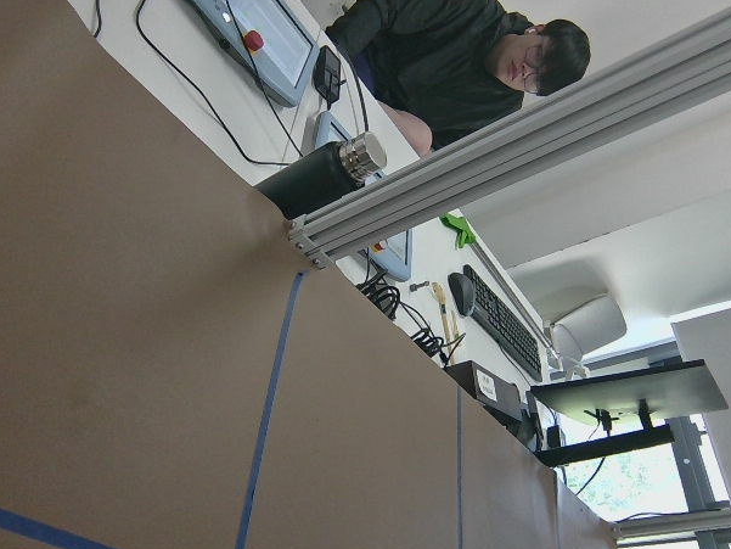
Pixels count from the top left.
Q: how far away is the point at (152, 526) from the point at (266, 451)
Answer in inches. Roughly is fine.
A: Around 5 inches.
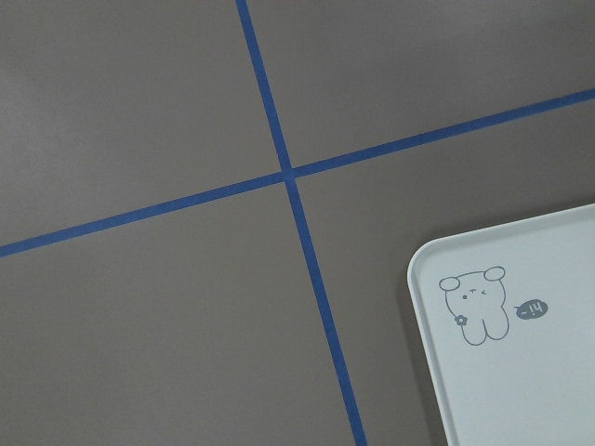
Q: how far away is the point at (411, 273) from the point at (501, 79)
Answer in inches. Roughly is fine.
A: Around 8 inches.
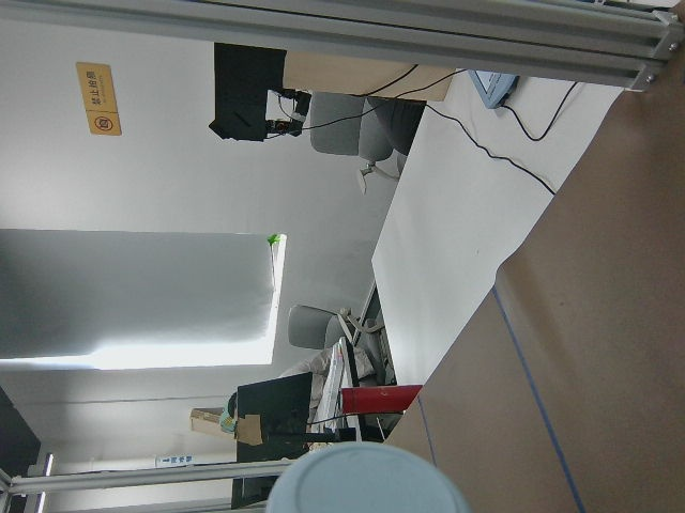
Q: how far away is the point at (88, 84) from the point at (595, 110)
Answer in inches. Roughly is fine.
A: Around 97 inches.
